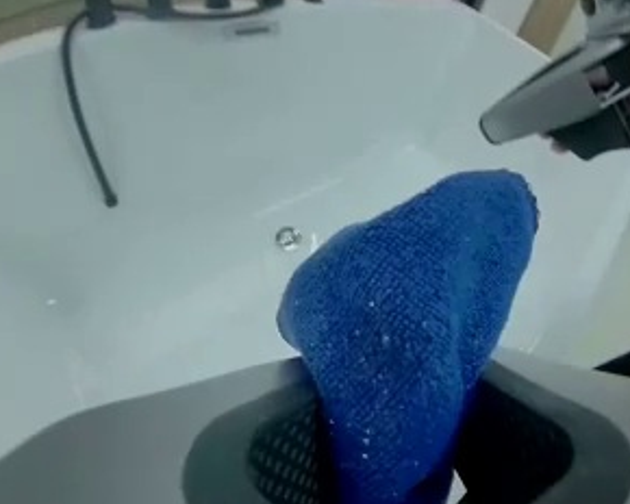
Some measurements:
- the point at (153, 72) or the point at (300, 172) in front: the point at (153, 72)
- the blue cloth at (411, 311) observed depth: 7.6 cm
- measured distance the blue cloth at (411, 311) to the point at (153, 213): 71.0 cm
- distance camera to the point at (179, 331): 67.8 cm
